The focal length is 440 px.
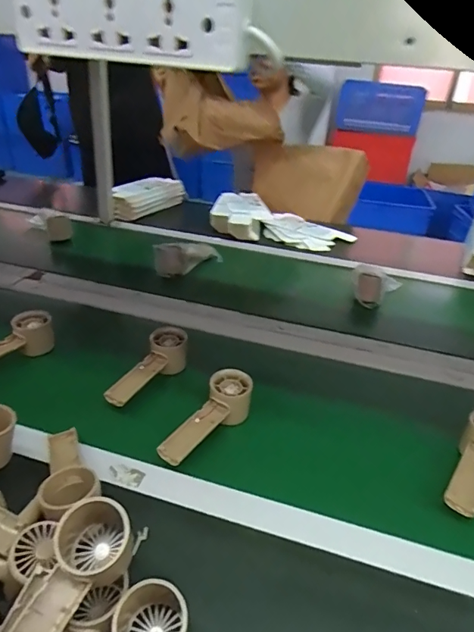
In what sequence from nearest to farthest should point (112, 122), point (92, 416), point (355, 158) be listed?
1. point (92, 416)
2. point (112, 122)
3. point (355, 158)

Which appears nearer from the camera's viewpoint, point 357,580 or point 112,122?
point 357,580

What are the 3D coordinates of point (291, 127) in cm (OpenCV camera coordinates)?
(19.5, -67.7, 156.4)

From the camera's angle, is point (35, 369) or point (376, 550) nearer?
point (376, 550)

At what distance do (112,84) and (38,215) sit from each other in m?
0.404

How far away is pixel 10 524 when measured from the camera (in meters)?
0.409

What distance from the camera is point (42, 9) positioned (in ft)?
0.994

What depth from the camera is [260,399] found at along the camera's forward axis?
0.659 m

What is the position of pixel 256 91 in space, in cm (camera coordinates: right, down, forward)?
(6.6, -76.6, 147.9)

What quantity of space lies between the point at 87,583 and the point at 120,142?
1138 mm

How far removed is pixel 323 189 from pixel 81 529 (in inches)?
55.60

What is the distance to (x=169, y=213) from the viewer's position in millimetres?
1486

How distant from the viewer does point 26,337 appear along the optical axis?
0.693m

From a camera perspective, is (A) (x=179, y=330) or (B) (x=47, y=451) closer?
(B) (x=47, y=451)

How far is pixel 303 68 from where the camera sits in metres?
1.498

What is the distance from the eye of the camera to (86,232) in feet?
3.911

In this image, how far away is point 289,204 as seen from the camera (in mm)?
1611

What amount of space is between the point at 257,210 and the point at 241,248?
0.191 metres

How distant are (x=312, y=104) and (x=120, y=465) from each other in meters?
1.442

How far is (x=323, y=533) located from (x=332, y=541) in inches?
0.46

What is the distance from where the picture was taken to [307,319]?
40.17 inches

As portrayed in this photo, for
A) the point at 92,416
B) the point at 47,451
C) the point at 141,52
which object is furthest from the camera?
the point at 92,416

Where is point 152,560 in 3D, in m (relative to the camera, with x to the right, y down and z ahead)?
(-0.086, 0.247, 0.454)
